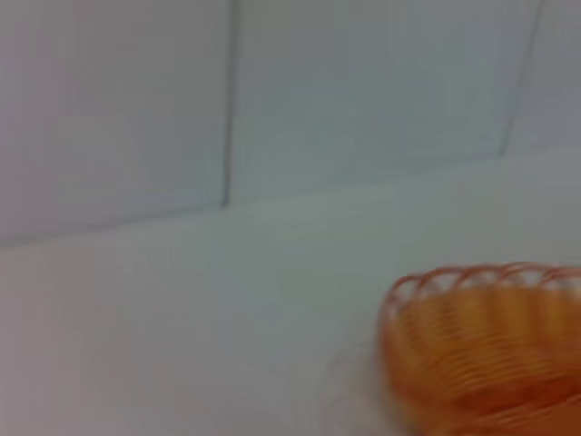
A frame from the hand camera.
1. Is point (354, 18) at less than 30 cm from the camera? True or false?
False.
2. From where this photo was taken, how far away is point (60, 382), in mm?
296 mm.
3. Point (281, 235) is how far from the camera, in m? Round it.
0.47 m.
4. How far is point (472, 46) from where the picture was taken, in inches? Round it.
22 in.
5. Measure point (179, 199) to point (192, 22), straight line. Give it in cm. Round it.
15 cm.
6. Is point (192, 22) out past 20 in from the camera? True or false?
False.
